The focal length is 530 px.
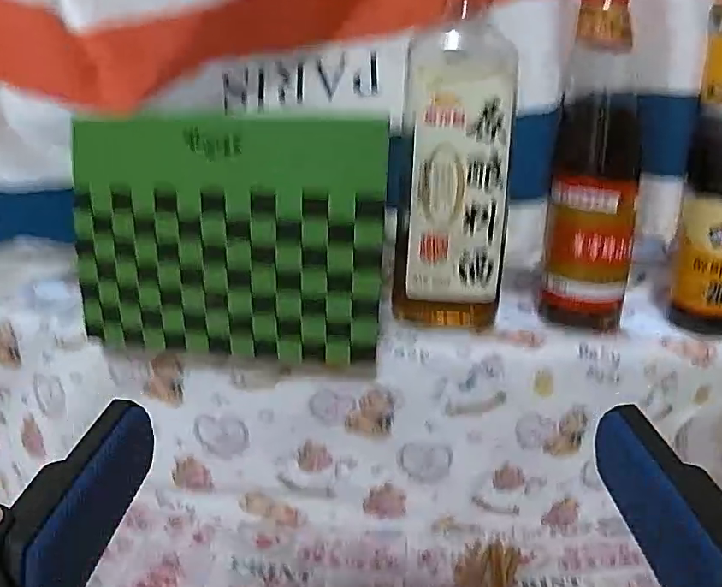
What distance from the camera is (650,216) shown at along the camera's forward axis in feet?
1.137

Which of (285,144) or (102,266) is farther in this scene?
(102,266)

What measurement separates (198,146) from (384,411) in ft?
0.620

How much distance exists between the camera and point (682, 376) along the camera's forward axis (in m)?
0.312

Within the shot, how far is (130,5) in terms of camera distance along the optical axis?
28.7 cm

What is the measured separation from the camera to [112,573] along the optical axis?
277 millimetres

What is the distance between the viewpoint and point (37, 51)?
0.921 feet

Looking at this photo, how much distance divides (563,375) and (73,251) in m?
0.360

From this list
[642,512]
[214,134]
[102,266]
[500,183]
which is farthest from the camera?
[500,183]

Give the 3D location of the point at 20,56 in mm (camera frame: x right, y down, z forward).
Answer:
(-234, -156, 277)

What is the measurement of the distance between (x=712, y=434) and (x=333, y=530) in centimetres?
28.7

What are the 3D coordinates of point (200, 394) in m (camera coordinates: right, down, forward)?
(-0.101, 0.065, 0.317)

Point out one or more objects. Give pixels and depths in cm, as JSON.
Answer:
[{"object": "printed tablecloth", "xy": [288, 453], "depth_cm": 32.9}, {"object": "yellow label", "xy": [715, 263], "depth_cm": 30.8}]

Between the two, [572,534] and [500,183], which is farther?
[572,534]

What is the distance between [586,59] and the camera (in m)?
0.299

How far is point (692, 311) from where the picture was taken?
0.327 meters

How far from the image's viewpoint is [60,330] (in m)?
0.310

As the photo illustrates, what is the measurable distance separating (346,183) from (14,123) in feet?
0.808
